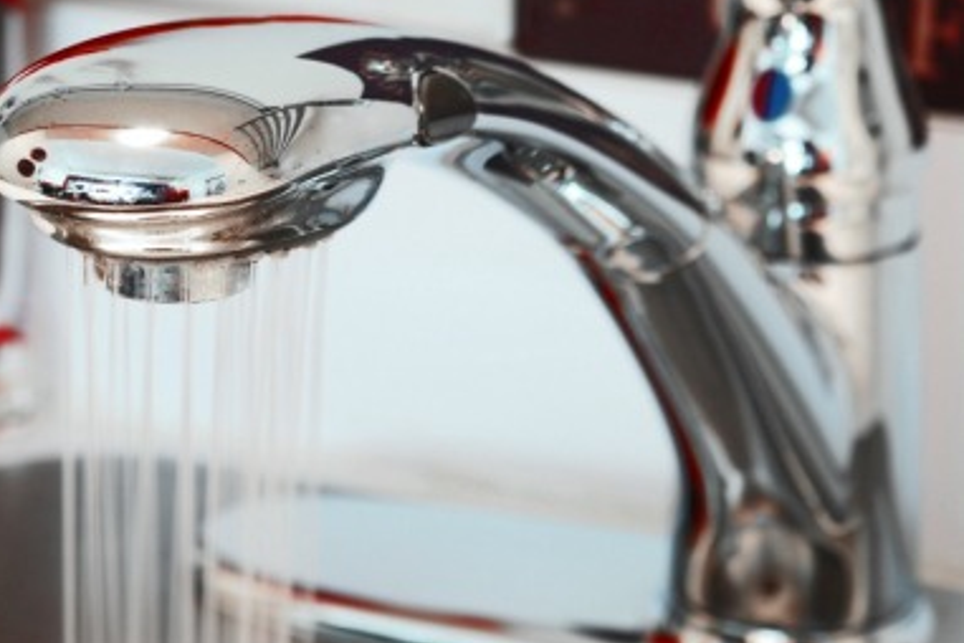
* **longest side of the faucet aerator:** 3.2 centimeters
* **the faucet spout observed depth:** 87.5 centimeters
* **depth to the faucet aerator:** 78.3 centimeters
